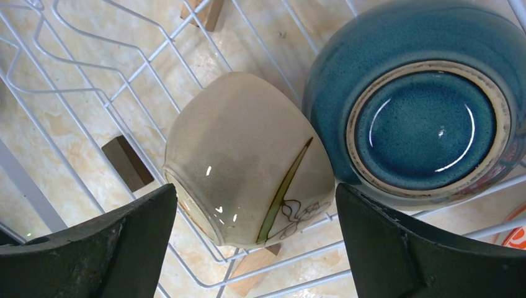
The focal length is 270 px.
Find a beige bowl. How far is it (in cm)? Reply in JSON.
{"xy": [247, 169], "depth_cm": 12.3}
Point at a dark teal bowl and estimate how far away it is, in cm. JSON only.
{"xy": [413, 96], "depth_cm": 10.9}
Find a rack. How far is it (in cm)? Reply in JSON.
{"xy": [30, 43], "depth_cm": 29.6}
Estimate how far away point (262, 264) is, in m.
0.266
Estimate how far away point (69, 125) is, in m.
0.316
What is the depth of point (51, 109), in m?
0.317
